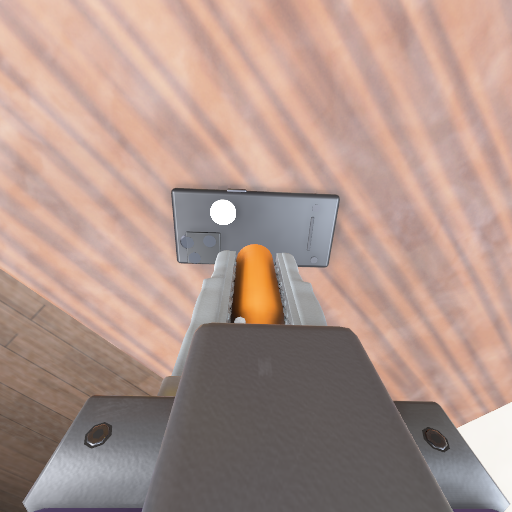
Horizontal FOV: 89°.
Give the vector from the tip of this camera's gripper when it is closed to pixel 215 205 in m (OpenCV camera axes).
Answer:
(-0.036, -0.050, 0.066)

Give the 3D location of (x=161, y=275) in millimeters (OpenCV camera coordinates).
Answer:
(-100, 21, 274)

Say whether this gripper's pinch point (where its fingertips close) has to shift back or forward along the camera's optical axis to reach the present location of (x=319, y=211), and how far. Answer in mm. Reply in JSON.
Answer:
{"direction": "forward", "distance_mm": 72}

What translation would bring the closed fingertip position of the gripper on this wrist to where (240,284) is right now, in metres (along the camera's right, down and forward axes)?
(-0.008, 0.010, -0.033)

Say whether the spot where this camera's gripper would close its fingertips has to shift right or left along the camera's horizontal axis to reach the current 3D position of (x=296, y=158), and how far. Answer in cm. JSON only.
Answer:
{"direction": "right", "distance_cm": 3.6}

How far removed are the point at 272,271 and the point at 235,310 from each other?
4.2cm

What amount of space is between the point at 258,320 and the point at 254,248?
0.07 meters

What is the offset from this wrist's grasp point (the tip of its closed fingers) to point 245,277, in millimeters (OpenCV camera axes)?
(-5, 7, -30)

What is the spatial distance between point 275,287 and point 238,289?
1.9 centimetres

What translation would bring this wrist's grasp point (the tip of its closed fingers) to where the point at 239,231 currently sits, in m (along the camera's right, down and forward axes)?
(-0.015, -0.028, 0.078)

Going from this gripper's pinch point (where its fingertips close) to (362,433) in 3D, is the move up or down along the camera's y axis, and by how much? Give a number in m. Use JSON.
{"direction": "down", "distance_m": 0.017}

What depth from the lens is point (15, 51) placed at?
195 mm

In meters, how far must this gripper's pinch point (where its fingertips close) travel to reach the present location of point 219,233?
0.09

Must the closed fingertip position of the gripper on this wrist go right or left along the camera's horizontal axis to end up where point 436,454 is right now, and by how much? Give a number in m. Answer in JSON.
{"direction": "right", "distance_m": 0.035}

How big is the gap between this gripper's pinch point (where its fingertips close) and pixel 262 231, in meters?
0.08

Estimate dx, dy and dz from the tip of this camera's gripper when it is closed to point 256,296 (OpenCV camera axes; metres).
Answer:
(0.001, 0.014, -0.049)

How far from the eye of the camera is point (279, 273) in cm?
14.7

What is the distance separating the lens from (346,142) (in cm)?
22.6

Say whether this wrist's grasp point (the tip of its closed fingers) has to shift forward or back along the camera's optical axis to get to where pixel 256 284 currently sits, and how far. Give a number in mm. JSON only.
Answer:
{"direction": "back", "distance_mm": 39}

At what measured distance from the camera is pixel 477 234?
10.38 inches
